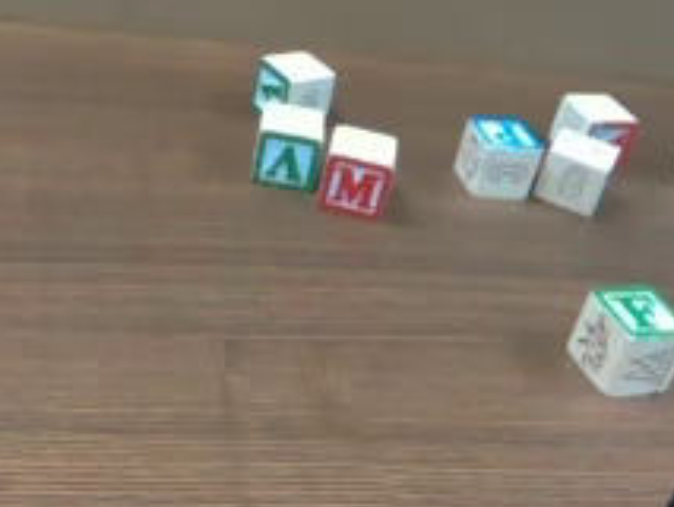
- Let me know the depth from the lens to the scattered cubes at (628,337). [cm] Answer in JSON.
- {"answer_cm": 40.1}
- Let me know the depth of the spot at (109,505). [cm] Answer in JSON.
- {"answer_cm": 31.3}
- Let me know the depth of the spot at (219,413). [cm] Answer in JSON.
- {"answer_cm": 35.7}
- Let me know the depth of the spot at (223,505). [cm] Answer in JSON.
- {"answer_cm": 32.5}
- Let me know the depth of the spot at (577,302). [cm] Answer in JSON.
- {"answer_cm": 46.4}
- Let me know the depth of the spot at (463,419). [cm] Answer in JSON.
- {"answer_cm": 38.4}
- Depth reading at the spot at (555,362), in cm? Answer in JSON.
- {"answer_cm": 42.6}
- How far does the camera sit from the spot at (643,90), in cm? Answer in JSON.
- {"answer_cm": 68.9}
